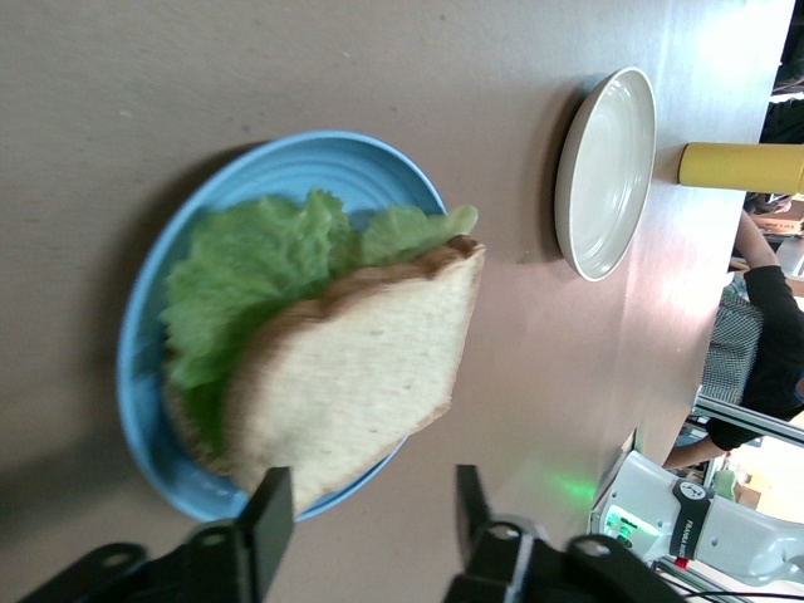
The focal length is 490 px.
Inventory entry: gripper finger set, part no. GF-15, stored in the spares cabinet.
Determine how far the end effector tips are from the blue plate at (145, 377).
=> approximately 10.5 cm
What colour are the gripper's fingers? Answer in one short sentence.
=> The gripper's fingers are black.
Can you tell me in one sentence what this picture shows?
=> A gripper is reaching over a table with a lettuce sandwich on a plate, another dish, a yellow cylindrical object and, in the background, a robot arm and a person.
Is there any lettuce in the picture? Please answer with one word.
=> Yes
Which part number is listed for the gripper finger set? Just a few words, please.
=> Part no. GF-15
